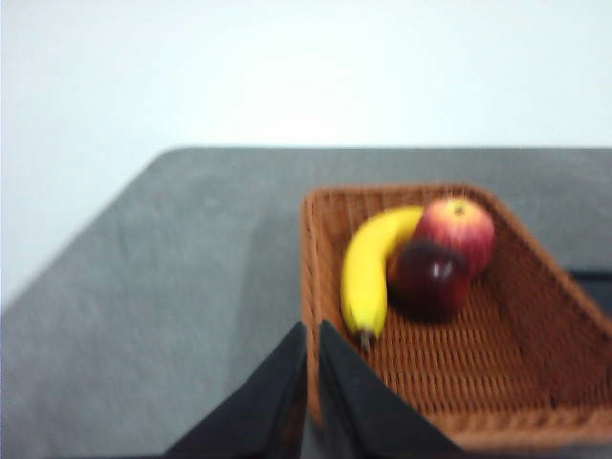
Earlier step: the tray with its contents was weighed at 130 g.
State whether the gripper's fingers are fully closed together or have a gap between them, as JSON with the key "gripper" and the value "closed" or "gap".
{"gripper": "gap"}
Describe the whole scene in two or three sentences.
A brown, open-topped tray sits on a grey surface and holds a yellow banana, a dark maroon fruit and a reddish round fruit. The dark fingers of a gripper reach in from the bottom edge, and the background is a plain pale wall.
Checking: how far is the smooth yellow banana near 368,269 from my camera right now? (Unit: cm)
35
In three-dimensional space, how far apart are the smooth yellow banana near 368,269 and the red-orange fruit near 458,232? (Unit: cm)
8
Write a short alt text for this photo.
Gripper near a brown tray of fruit
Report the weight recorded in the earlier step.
The recorded weight was 130 g.
